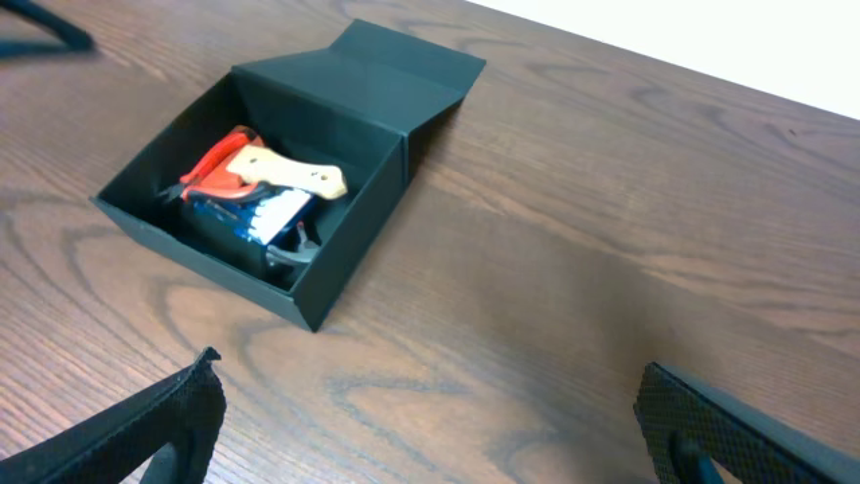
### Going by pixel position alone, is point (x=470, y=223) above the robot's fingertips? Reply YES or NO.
YES.

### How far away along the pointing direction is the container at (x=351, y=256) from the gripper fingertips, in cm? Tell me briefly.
Approximately 28.0 cm.

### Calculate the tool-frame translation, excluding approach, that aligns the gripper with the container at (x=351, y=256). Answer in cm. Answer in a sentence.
Shift 6.9 cm left and 10.5 cm down.

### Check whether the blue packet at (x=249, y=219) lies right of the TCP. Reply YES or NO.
NO

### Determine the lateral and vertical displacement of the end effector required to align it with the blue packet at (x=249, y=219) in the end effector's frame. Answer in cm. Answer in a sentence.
You'd move 16.6 cm left and 7.9 cm down.

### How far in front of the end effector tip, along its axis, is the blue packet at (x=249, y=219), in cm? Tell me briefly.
Around 30.1 cm forward.

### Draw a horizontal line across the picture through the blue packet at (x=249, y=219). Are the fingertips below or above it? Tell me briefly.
The fingertips appear below the blue packet at (x=249, y=219) in the picture.

